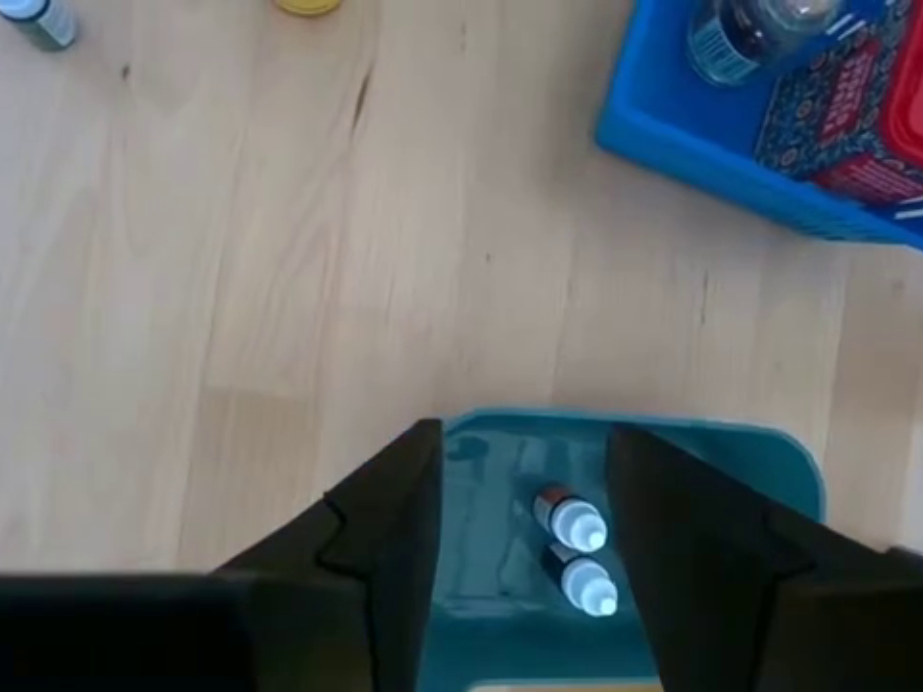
Measured from the tiny white-capped bottle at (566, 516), is the blue tray at (712, 118) up or down in the camera frame?
(A) down
(B) up

B

Find the tiny white-capped bottle in the image. Is the blue tray at (712, 118) to the right or left of it?
(A) right
(B) left

A

